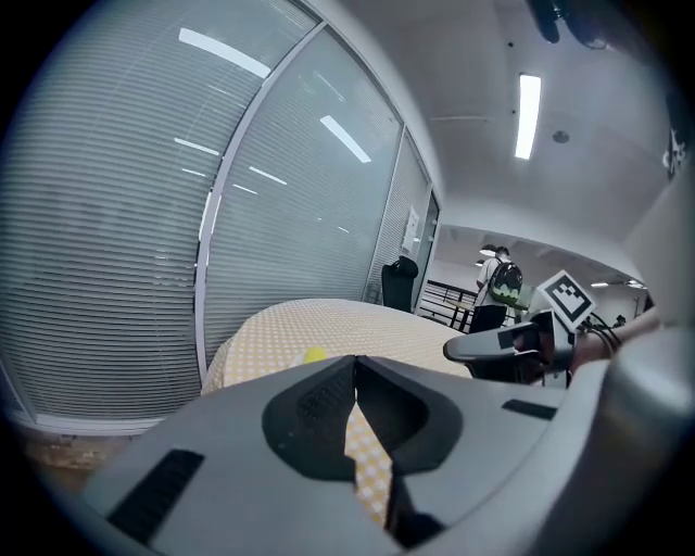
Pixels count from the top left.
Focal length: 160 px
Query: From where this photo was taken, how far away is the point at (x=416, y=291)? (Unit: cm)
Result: 278.0 centimetres
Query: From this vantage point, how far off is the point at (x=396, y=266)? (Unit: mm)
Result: 1251 millimetres
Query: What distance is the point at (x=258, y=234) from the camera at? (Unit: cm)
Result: 61.1 centimetres
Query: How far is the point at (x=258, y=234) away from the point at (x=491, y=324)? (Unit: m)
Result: 2.347 metres
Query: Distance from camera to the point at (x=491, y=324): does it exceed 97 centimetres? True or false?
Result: True
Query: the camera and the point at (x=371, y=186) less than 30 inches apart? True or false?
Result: False
